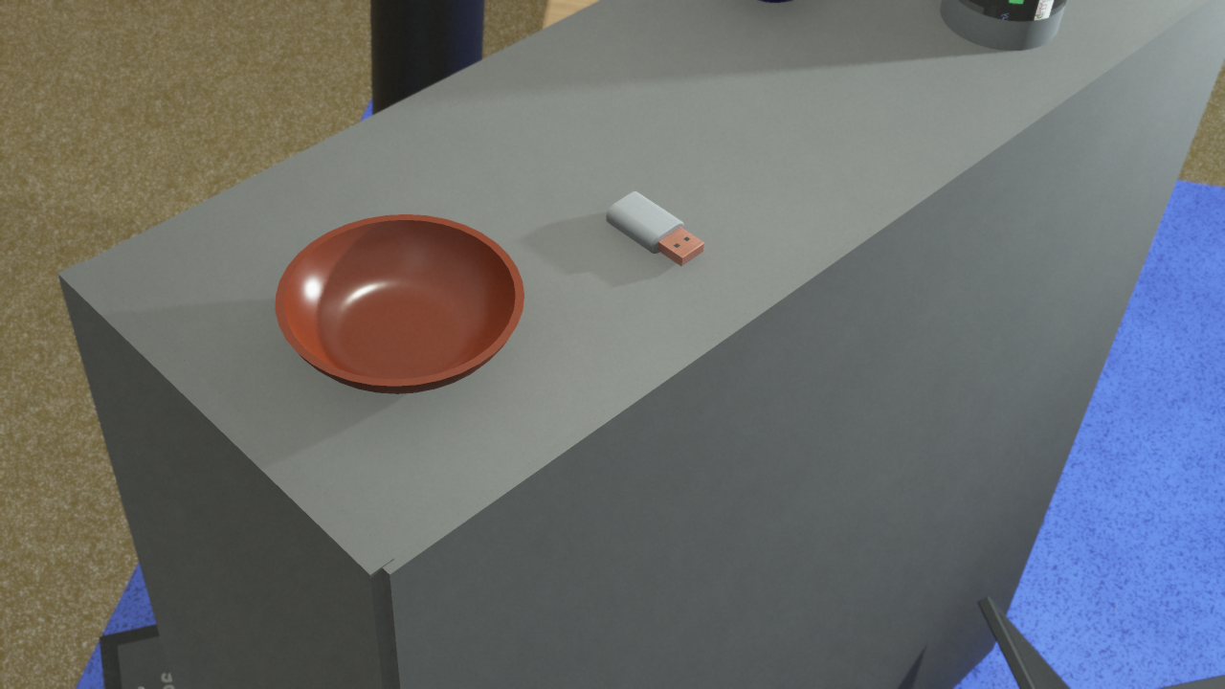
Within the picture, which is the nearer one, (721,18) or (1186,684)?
(721,18)

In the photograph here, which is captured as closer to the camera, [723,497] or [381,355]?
[381,355]

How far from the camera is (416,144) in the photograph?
0.61 meters

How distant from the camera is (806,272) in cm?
57.0

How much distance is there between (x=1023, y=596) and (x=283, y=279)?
80.5cm

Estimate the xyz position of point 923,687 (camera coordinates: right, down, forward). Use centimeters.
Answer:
(20.7, 22.9, 105.0)

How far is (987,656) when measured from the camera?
1140 millimetres

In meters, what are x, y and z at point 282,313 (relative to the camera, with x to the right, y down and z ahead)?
(-0.108, -0.010, 0.513)

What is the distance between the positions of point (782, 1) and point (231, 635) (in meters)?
0.35

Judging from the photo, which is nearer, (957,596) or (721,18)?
(721,18)

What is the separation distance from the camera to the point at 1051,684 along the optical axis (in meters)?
1.00

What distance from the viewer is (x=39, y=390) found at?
97.58 inches

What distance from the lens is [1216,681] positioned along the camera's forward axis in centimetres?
112.0

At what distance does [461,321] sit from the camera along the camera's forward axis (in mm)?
539

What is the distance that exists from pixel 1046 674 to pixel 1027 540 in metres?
0.09

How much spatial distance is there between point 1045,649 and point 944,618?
19.9 centimetres

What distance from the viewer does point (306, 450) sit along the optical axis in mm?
501

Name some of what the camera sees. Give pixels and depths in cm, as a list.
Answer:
- bowl (399, 302): 54.4 cm
